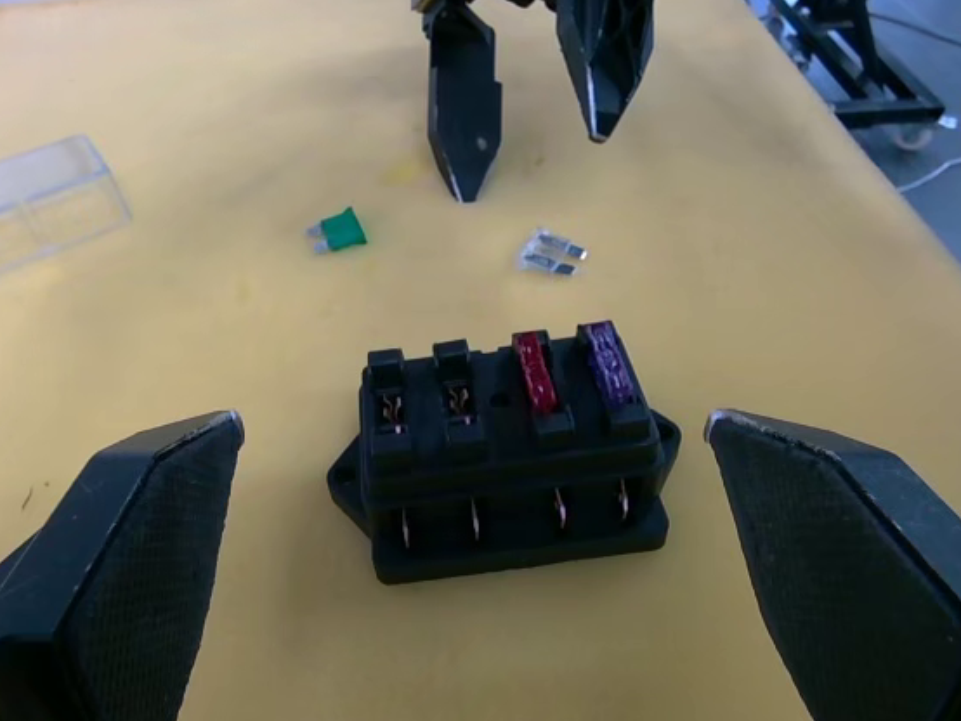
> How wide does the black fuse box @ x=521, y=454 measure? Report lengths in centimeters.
Maybe 4.7 cm.
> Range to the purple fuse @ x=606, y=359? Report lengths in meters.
About 0.140 m.
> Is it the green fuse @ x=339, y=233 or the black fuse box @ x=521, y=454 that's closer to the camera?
That would be the black fuse box.
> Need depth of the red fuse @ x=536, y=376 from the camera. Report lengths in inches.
The red fuse @ x=536, y=376 sits about 5.5 in away.
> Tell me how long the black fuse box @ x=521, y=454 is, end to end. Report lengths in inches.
Somewhere around 3.2 in.
